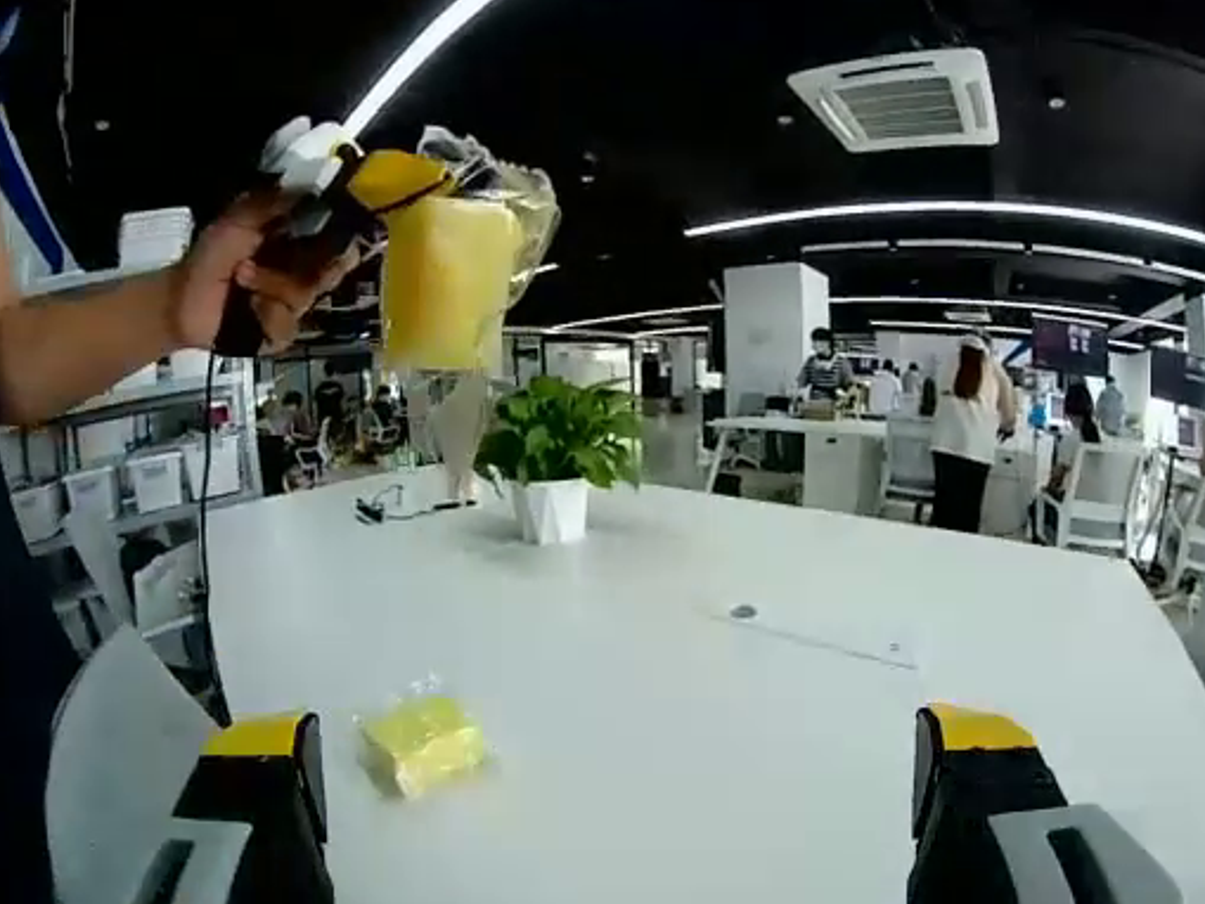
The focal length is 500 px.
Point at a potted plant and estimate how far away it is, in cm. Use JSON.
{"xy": [559, 438], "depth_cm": 88.5}
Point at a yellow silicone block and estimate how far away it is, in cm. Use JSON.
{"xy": [422, 744], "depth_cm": 34.0}
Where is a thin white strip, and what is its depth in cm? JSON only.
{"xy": [870, 207], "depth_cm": 314.5}
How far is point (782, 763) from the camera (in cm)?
36.1
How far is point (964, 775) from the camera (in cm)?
6.2
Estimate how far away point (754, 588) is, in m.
0.720
